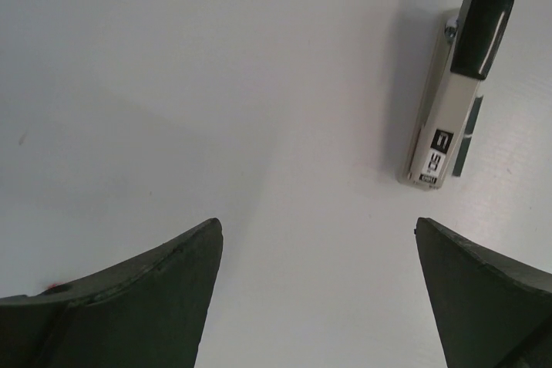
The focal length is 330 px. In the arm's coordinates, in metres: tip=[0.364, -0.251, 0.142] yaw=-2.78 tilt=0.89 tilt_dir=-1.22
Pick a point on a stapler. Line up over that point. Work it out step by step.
Stapler: pixel (473, 25)
Going straight down, the gripper lands at: (320, 210)
Gap right in the picture ≈ 0.104 m
Gap up in the picture ≈ 0.124 m
Picture right, in the arm's axes = (cos(yaw), sin(yaw)) = (cos(-2.78), sin(-2.78)) = (-0.935, -0.354)
Picture up, in the arm's axes = (-sin(yaw), cos(yaw)) = (0.354, -0.935)
Move = gap right · picture right + gap up · picture up = 0.104 · (-0.935, -0.354) + 0.124 · (0.354, -0.935) = (-0.053, -0.153) m
New position = tip + move = (0.364, -0.251) + (-0.053, -0.153) = (0.311, -0.404) m
Length of the move = √((-0.053)² + (-0.153)²) = 0.162 m
Lined up before moving (within 0.02 m)? 0.162 ≥ 0.02, so no
